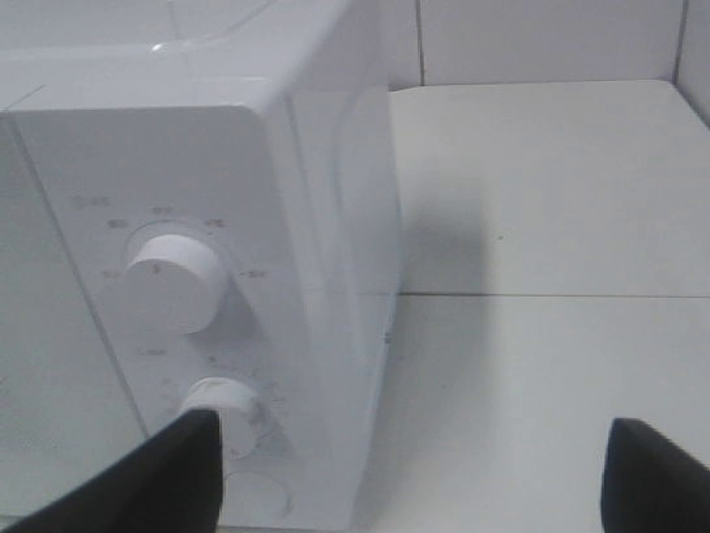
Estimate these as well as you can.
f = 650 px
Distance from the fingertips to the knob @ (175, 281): 156 millimetres.
